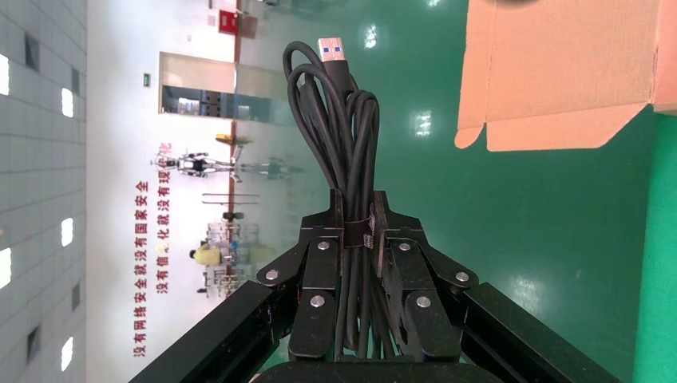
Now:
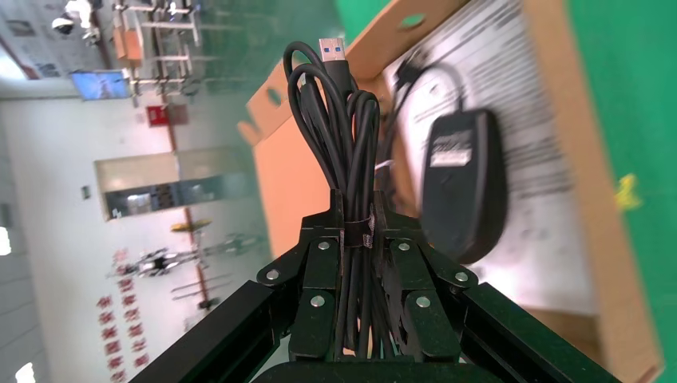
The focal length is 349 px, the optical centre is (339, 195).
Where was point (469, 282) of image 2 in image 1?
on the gripper
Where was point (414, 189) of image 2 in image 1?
out of view
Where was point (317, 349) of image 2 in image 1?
on the gripper
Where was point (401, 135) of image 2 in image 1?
out of view
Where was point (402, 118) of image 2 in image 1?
out of view
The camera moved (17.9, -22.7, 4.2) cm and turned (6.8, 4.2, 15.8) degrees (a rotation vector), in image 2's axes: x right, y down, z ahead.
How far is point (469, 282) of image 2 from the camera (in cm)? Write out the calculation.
Match in image 1: it moves with the camera, so can't triangulate
Estimated depth ~ 10.6 cm
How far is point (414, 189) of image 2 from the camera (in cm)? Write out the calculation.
Match in image 1: out of view, so can't triangulate
Estimated depth ~ 29.1 cm
